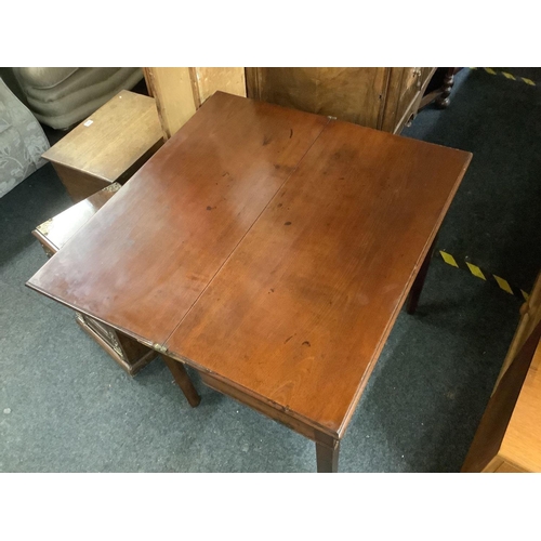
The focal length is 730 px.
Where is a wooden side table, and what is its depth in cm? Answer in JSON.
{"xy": [87, 322], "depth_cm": 206.7}
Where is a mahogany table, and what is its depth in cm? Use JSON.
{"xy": [264, 254], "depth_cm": 155.3}
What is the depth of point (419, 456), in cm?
185.7
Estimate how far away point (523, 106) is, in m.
2.748
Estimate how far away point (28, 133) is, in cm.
240.4
